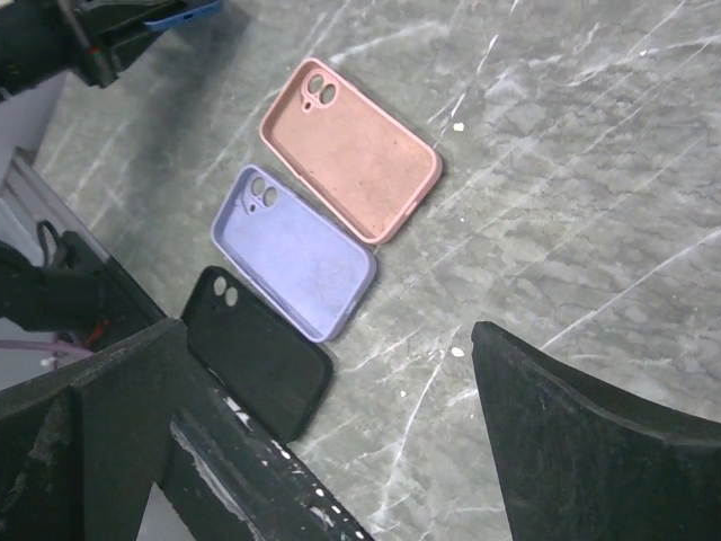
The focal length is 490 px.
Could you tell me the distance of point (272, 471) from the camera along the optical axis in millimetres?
361

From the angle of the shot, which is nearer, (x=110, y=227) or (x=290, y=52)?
(x=290, y=52)

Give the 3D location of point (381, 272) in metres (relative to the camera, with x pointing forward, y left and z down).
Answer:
(0.333, -0.014, 0.001)

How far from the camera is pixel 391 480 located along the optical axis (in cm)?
31.3

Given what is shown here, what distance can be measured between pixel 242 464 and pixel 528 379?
0.327 metres

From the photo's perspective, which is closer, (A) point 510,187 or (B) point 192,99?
(A) point 510,187

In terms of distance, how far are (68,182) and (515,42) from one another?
0.511 meters

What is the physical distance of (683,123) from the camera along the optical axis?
252 mm

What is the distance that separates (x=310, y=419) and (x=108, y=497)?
0.256 m

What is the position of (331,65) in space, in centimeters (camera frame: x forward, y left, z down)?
(37.3, 2.2, -15.7)

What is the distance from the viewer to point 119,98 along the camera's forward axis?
520 mm

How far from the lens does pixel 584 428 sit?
79mm

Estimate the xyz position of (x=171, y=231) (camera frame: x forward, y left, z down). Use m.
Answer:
(0.452, 0.177, -0.037)

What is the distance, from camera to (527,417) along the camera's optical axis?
0.103 meters

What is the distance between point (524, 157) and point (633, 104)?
0.061 m

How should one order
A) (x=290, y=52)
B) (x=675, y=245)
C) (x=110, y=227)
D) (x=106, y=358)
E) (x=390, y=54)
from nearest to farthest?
(x=106, y=358), (x=675, y=245), (x=390, y=54), (x=290, y=52), (x=110, y=227)

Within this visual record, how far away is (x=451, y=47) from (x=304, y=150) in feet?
0.421

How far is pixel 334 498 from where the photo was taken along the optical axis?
13.10 inches

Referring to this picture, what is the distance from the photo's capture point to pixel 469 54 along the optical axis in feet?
1.037

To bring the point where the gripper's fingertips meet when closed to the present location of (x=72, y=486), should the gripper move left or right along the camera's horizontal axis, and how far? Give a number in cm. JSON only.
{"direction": "left", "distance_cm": 4.3}

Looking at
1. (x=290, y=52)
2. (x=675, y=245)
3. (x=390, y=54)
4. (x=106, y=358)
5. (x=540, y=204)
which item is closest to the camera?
(x=106, y=358)

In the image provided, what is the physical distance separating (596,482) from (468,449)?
229 mm

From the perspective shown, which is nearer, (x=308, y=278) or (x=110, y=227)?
(x=308, y=278)

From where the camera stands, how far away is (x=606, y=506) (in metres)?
0.072

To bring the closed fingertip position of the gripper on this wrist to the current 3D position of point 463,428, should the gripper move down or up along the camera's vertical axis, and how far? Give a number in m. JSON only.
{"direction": "down", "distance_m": 0.076}

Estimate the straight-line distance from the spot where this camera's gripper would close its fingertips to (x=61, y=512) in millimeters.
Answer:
81

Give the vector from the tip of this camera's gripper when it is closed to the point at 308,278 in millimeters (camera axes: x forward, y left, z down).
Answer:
(211, 29, -12)
